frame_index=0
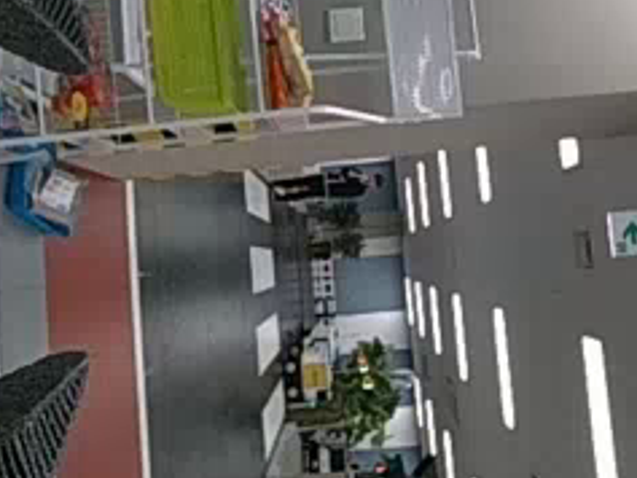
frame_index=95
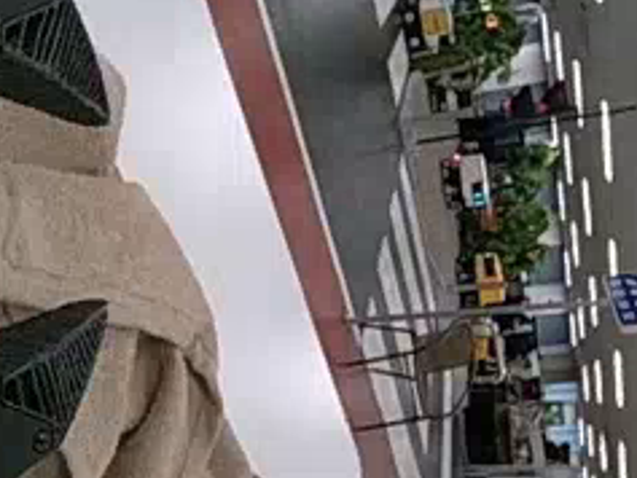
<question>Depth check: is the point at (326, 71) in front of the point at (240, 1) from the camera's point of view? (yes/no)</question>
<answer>No</answer>
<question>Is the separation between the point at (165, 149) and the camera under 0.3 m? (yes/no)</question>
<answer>No</answer>
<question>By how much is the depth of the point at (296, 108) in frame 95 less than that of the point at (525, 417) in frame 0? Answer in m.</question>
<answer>2.34 m</answer>
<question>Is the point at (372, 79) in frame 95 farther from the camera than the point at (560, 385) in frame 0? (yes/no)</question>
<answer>Yes</answer>
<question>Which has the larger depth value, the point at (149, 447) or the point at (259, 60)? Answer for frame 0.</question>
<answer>The point at (149, 447)</answer>
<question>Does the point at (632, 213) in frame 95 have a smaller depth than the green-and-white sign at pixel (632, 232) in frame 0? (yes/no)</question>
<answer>No</answer>
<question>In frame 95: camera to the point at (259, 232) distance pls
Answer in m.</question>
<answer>About 0.59 m</answer>
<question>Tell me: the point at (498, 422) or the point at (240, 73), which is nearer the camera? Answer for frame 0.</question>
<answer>The point at (240, 73)</answer>
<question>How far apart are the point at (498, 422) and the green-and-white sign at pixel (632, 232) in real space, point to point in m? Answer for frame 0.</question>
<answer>About 4.46 m</answer>
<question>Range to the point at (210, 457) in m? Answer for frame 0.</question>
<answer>About 4.34 m</answer>
